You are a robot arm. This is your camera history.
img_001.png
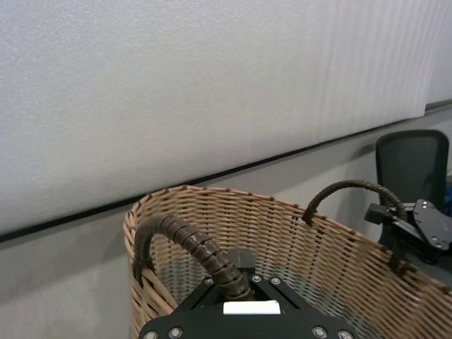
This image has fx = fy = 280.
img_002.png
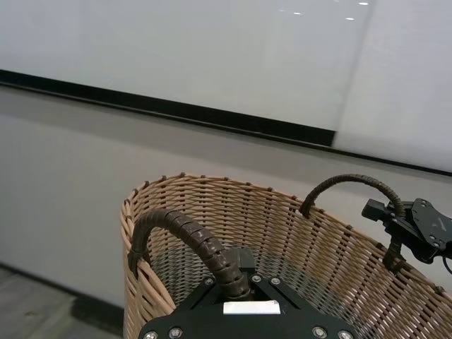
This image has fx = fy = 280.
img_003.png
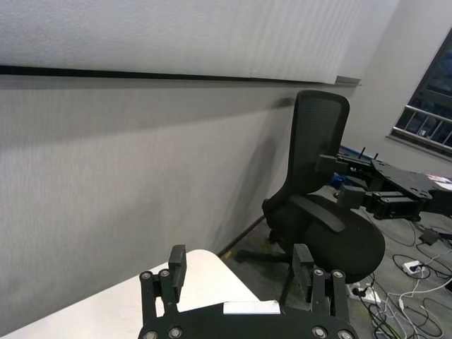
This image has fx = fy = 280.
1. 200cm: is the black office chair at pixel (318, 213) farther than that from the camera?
no
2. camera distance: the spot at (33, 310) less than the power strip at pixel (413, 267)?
yes
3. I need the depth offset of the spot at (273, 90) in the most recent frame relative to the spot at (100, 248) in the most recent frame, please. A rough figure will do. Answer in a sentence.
The camera's distance to the spot at (273, 90) in the most recent frame is greater than its distance to the spot at (100, 248) in the most recent frame by 33cm.
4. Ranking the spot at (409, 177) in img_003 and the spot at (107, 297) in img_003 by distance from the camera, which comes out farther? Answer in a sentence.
Measured from the camera, the farther of the spot at (409, 177) in img_003 and the spot at (107, 297) in img_003 is the spot at (107, 297) in img_003.
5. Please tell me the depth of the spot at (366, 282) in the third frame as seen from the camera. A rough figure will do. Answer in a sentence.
In camera coordinates, the spot at (366, 282) in the third frame has a depth of 157cm.
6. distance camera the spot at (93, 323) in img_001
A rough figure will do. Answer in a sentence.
The distance from the camera to the spot at (93, 323) in img_001 is 53cm.
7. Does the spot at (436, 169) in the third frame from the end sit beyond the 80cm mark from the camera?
yes
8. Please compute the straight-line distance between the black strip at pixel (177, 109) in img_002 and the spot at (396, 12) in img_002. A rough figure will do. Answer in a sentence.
As the crow flies, the black strip at pixel (177, 109) in img_002 to the spot at (396, 12) in img_002 is 62cm.
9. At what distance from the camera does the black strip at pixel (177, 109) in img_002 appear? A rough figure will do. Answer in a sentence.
The distance between the camera and the black strip at pixel (177, 109) in img_002 comes out to 85cm.
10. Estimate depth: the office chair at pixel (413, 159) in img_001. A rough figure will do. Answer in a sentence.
The distance between the lens and the office chair at pixel (413, 159) in img_001 is 118cm.
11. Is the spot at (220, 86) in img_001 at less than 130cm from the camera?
yes
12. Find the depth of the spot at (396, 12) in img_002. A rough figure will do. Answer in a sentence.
The spot at (396, 12) in img_002 lies at roughly 66cm from the camera.
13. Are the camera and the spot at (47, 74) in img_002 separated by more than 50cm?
yes
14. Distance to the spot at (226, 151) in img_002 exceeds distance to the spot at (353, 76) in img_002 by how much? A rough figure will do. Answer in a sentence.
Compared with the spot at (353, 76) in img_002, the spot at (226, 151) in img_002 is farther from the lens by 15cm.
